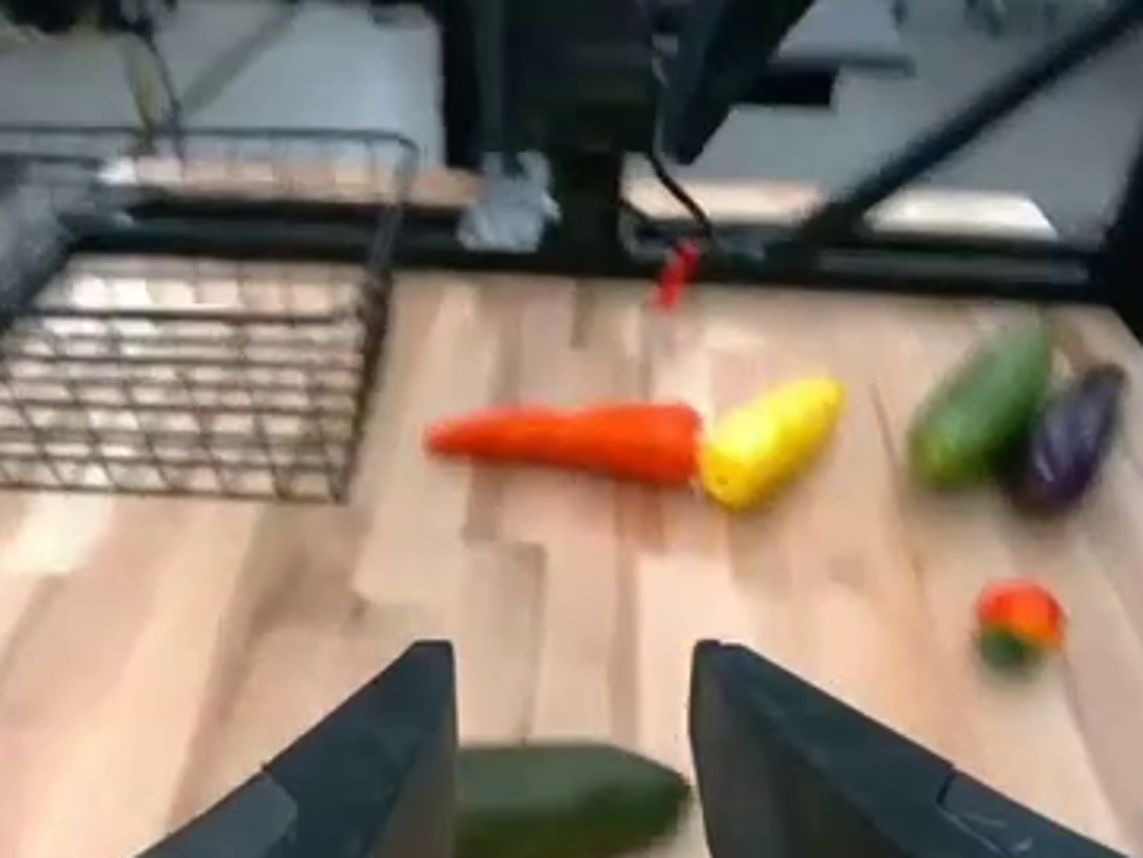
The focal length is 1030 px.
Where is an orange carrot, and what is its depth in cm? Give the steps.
Position in the image: (625, 441)
Edge pixels: (429, 443), (694, 443)
Span in pixels = 694 - 429 = 265 px
Actual span ≈ 14.0 cm
Depth = focal length * actual span / span in pixels = 1030 * 14.0 / 265 = 54.4 cm
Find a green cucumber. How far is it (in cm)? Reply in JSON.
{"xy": [562, 805], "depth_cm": 35.4}
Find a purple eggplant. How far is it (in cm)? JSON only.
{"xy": [1055, 463], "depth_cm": 50.1}
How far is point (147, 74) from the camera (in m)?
1.14
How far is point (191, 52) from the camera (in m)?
3.48
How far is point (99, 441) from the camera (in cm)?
56.2
